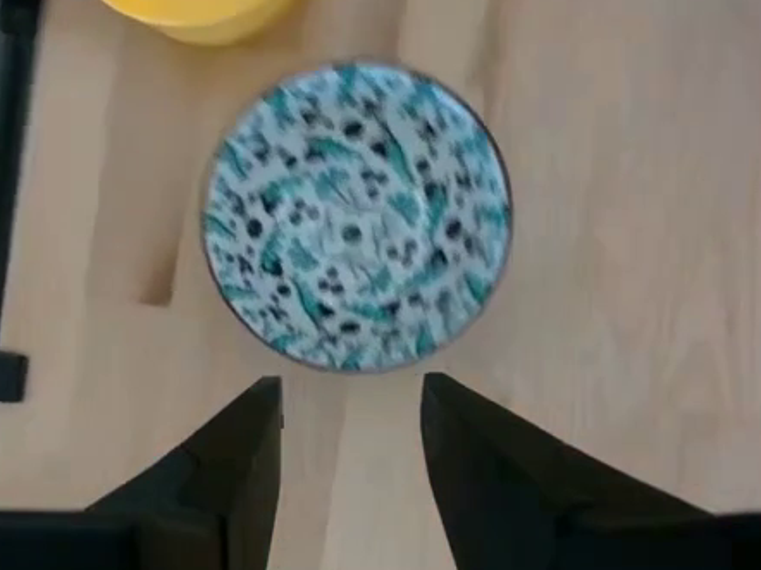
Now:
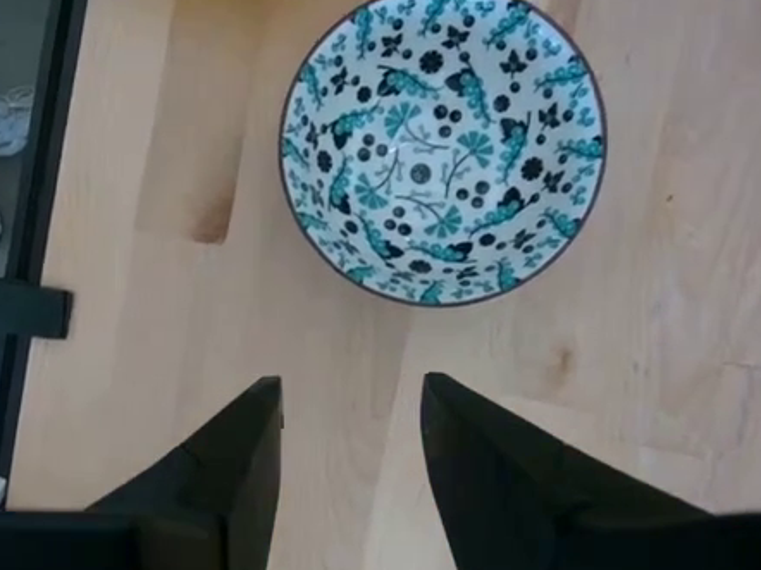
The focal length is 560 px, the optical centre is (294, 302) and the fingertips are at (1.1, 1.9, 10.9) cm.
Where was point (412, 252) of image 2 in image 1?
[344, 312]
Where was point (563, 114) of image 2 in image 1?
[475, 180]
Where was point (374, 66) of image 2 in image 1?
[298, 137]
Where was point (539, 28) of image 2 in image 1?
[445, 102]
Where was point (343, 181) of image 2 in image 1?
[276, 246]
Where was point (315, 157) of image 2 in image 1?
[244, 226]
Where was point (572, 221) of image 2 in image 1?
[485, 287]
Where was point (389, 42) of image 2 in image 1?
[309, 116]
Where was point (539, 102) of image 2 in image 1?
[455, 168]
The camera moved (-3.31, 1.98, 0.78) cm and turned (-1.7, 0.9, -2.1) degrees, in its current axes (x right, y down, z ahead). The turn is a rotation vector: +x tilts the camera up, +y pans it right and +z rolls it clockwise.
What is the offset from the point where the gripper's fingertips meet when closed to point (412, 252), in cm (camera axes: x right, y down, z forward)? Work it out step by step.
Match in image 1: (344, 312)
Lens distortion: small
Corrected for the turn = (344, 312) rotated by (1.7, -0.9, 2.1) degrees = (335, 297)
Parallax in x = 335 - 412 = -77 px
Pixels from centre = 335 - 294 = 41 px
Depth = (focal length · move right - pixels from centre · move ahead) / parallax = (560 · (-3.31) - 41 · 0.78) / (-77) = (-1853.6 - 31.98) / (-77) = -1885.58 / (-77) = 24.5 cm
Right of the camera = (x - centre x) · depth / focal length = (412 - 294) · 24.5 / 560 = 5.2 cm
Down from the camera = (y - centre y) · depth / focal length = (252 - 302) · 24.5 / 560 = -2.2 cm
From the fingertips = (right, down, depth) - fingertips = (5.2, -2.2, 24.5) - (1.1, 1.9, 10.9) = (4.1, -4.1, 13.6) cm
If I closed now, would that point be between the fingertips? no
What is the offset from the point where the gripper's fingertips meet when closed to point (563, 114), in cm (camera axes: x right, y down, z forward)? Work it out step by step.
Match in image 1: (475, 180)
Lens distortion: small
Corrected for the turn = (475, 180) rotated by (1.7, -0.9, 2.1) degrees = (471, 170)
Parallax in x = 471 - 563 = -92 px
Pixels from centre = 471 - 294 = 177 px
Depth = (focal length · move right - pixels from centre · move ahead) / parallax = (560 · (-3.31) - 177 · 0.78) / (-92) = (-1853.6 - 138.06) / (-92) = -1991.66 / (-92) = 21.6 cm
Right of the camera = (x - centre x) · depth / focal length = (563 - 294) · 21.6 / 560 = 10.4 cm
Down from the camera = (y - centre y) · depth / focal length = (114 - 302) · 21.6 / 560 = -7.3 cm
From the fingertips = (right, down, depth) - fingertips = (10.4, -7.3, 21.6) - (1.1, 1.9, 10.9) = (9.3, -9.2, 10.7) cm
If I closed now, would that point be between the fingertips? no
